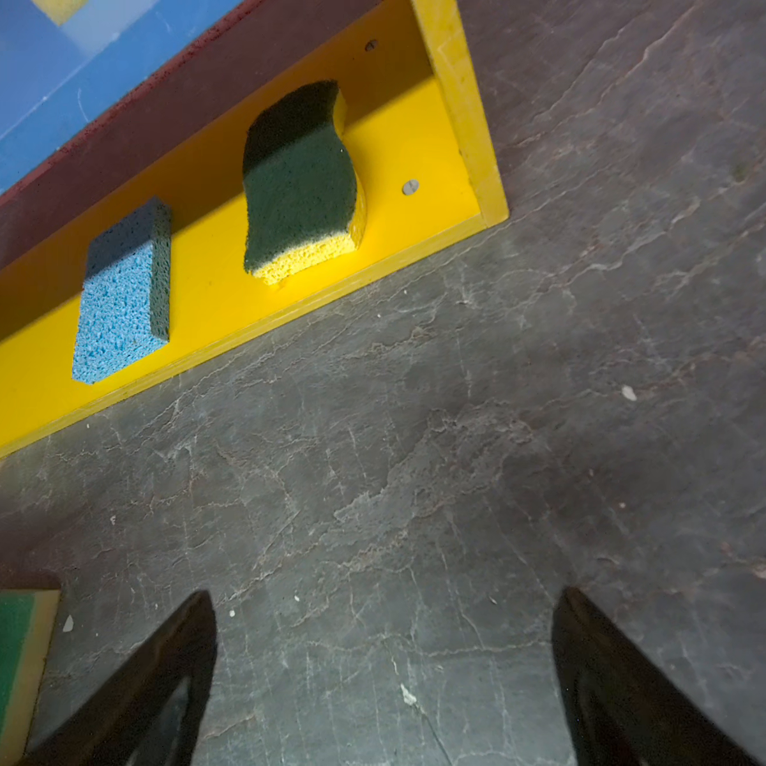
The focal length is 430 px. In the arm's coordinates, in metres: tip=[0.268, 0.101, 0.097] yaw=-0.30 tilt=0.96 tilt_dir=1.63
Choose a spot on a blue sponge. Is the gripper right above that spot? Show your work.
Blue sponge: pixel (123, 309)
Spot straight below the gripper: (480, 602)
Gap right in the image ≈ -0.222 m
Gap up in the image ≈ 0.162 m
Image right, in the arm's axes = (cos(yaw), sin(yaw)) = (cos(-0.30), sin(-0.30)) = (0.955, -0.296)
Image up, in the arm's axes = (-sin(yaw), cos(yaw)) = (0.296, 0.955)
Move = gap right × image right + gap up × image up = -0.222 × (0.955, -0.296) + 0.162 × (0.296, 0.955) = (-0.164, 0.220) m
New position = tip + move = (0.268, 0.101) + (-0.164, 0.220) = (0.104, 0.321) m
Distance to move = √((-0.164)² + 0.220²) = 0.274 m
Lined up (within 0.02 m)? 0.274 ≥ 0.02, so no
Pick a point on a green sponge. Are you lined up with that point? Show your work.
Green sponge: pixel (302, 184)
Spot straight below the gripper: (480, 602)
Gap right in the image ≈ -0.069 m
Gap up in the image ≈ 0.190 m
Image right, in the arm's axes = (cos(yaw), sin(yaw)) = (cos(-0.30), sin(-0.30)) = (0.955, -0.296)
Image up, in the arm's axes = (-sin(yaw), cos(yaw)) = (0.296, 0.955)
Move = gap right × image right + gap up × image up = -0.069 × (0.955, -0.296) + 0.190 × (0.296, 0.955) = (-0.010, 0.202) m
New position = tip + move = (0.268, 0.101) + (-0.010, 0.202) = (0.258, 0.303) m
Distance to move = √((-0.010)² + 0.202²) = 0.202 m
Lined up (within 0.02 m)? 0.202 ≥ 0.02, so no
